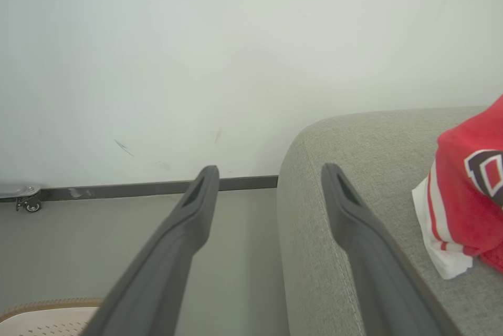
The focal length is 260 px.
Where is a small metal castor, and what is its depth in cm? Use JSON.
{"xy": [31, 203], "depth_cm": 80.2}
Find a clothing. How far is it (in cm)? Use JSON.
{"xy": [502, 196], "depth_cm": 14.1}
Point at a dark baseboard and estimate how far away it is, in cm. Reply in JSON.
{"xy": [252, 182], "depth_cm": 83.2}
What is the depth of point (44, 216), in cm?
79.4
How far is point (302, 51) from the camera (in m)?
0.597
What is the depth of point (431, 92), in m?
0.658
